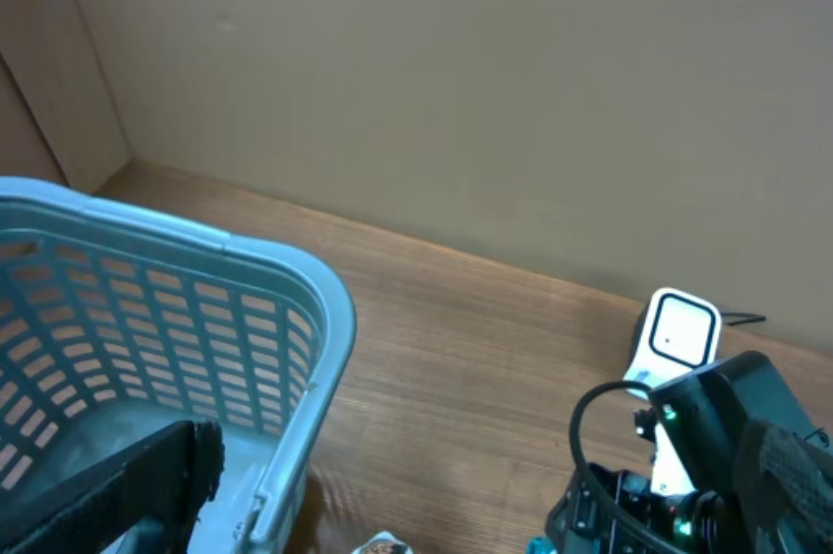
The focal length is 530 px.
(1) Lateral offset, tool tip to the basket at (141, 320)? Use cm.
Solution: left 26.8
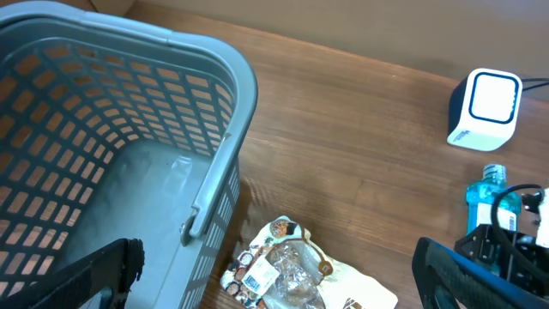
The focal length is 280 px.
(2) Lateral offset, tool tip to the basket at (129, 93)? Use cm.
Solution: left 19.7
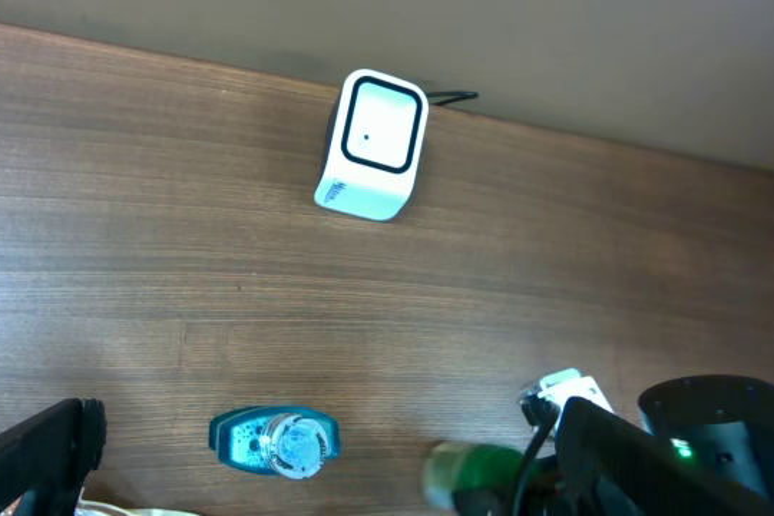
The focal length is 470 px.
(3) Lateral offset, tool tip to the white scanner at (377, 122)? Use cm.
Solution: right 4.9
